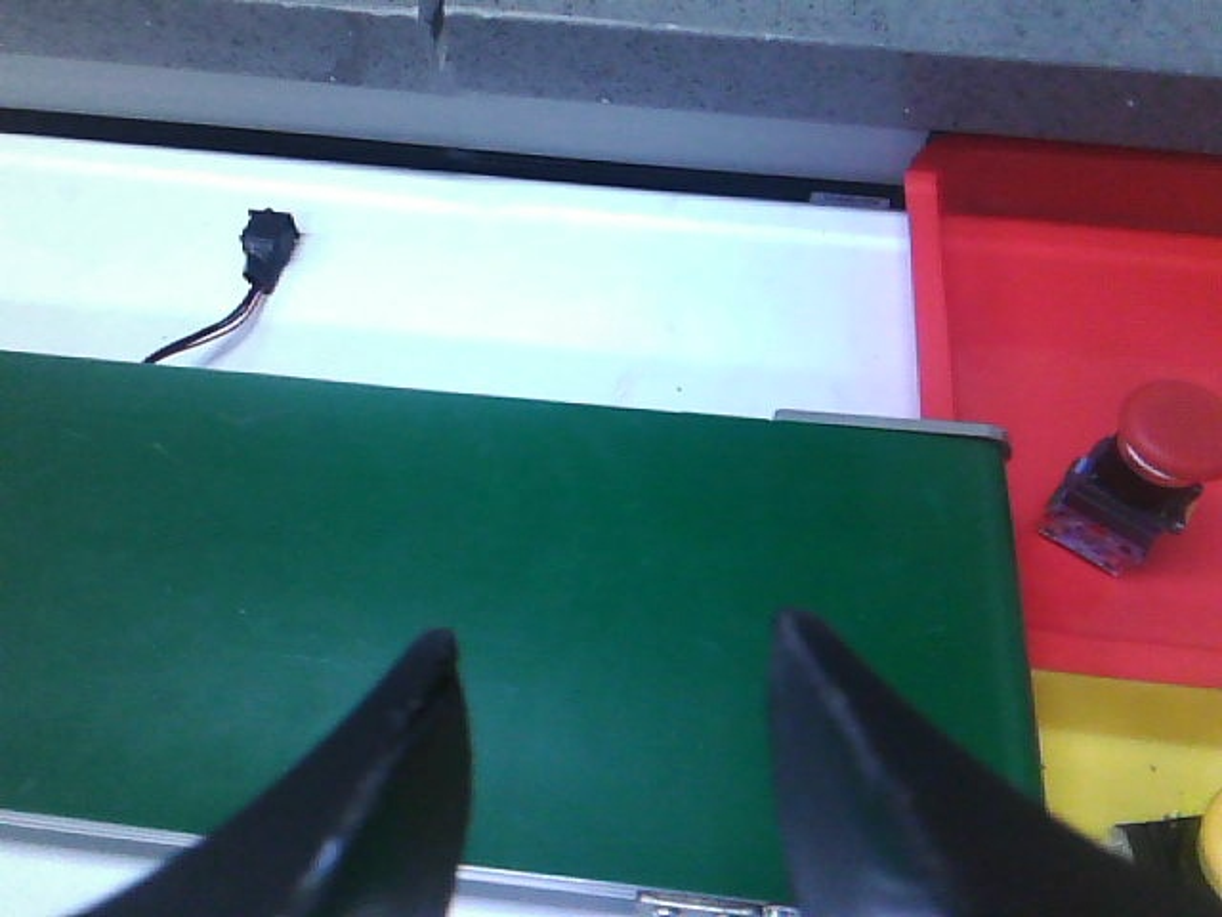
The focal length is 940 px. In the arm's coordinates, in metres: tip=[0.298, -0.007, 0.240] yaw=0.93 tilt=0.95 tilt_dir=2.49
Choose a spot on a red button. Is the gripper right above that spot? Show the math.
Red button: pixel (1169, 419)
Spot straight below the gripper: (625, 898)
Offset right in the image ≈ 0.182 m
Offset up in the image ≈ 0.139 m
Image right, in the arm's axes = (cos(yaw), sin(yaw)) = (cos(0.93), sin(0.93)) = (0.598, 0.802)
Image up, in the arm's axes = (-sin(yaw), cos(yaw)) = (-0.802, 0.598)
Move = offset right * image right + offset up * image up = 0.182 * (0.598, 0.802) + 0.139 * (-0.802, 0.598) = (-0.003, 0.229) m
Target = tip + move = (0.298, -0.007) + (-0.003, 0.229) = (0.295, 0.222) m
Distance to move = sqrt((-0.003)^2 + 0.229^2) = 0.229 m
Lined up (within 0.02 m)? 0.229 >= 0.02, so no
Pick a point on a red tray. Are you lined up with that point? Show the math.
Red tray: pixel (1066, 262)
Spot straight below the gripper: (625, 898)
Offset right in the image ≈ 0.215 m
Offset up in the image ≈ 0.277 m
Image right, in the arm's axes = (cos(yaw), sin(yaw)) = (cos(0.93), sin(0.93)) = (0.598, 0.802)
Image up, in the arm's axes = (-sin(yaw), cos(yaw)) = (-0.802, 0.598)
Move = offset right * image right + offset up * image up = 0.215 * (0.598, 0.802) + 0.277 * (-0.802, 0.598) = (-0.094, 0.338) m
Target = tip + move = (0.298, -0.007) + (-0.094, 0.338) = (0.204, 0.331) m
Distance to move = sqrt((-0.094)^2 + 0.338^2) = 0.351 m
Lined up (within 0.02 m)? 0.351 >= 0.02, so no
